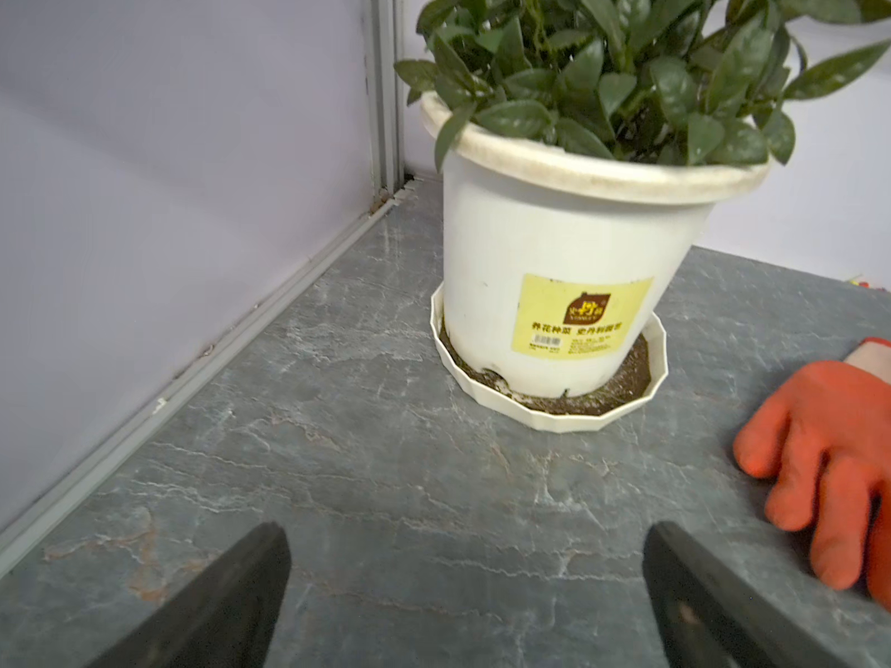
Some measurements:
Query: Along the approach vector, what's the offset from the TCP to the potted plant?
A) 406 mm
B) 95 mm
C) 46 mm
D) 196 mm
Result: B) 95 mm
Query: The potted plant, left of the hand or right of it?
A) right
B) left
Result: A) right
Query: lateral offset of the orange glove from the gripper fingers?
A) left by 227 mm
B) right by 227 mm
Result: B) right by 227 mm
